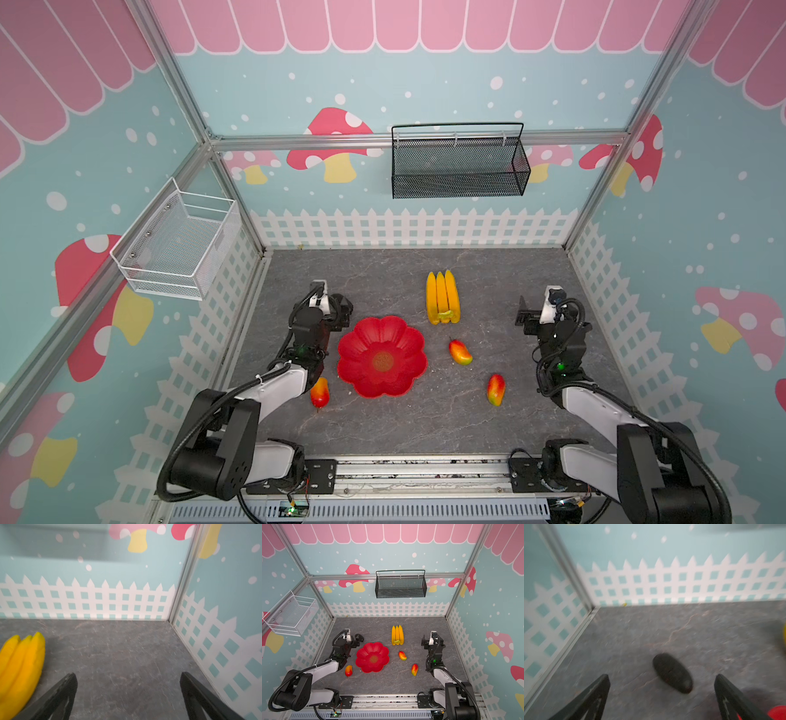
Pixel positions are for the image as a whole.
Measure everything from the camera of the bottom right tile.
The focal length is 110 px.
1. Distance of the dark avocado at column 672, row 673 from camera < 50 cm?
Yes
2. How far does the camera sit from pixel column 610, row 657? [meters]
0.302 m
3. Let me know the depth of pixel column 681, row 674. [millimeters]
209 mm
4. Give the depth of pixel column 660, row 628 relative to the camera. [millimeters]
359 mm
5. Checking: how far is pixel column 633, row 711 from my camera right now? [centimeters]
21.5 cm
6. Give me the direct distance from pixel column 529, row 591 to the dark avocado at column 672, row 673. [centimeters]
41.9 cm
